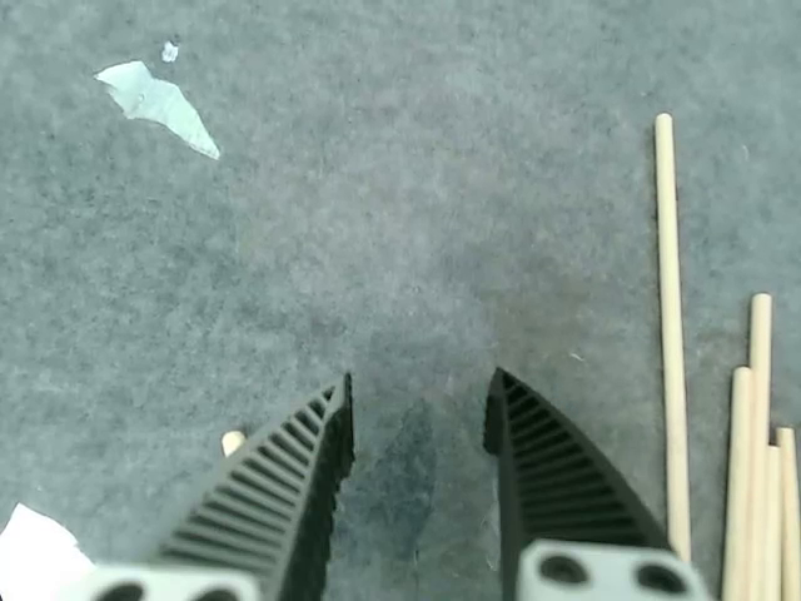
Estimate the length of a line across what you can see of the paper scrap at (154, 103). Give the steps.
Real span ≈ 4.0 cm
Edges: (103, 69), (215, 144)
Span in the image = √((215 − 103)² + (144 − 69)²) = 135 px
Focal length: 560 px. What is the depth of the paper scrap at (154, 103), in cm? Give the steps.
Distance from the camera = focal length × real span ÷ span in the image = 560 × 4.0 ÷ 135 = 16.6 cm
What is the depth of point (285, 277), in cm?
16.4
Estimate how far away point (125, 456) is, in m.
0.15
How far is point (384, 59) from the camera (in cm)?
18.9
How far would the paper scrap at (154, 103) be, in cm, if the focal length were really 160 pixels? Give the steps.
Distance from the camera = focal length × real span ÷ span in the image = 160 × 4.0 ÷ 135 = 4.7 cm
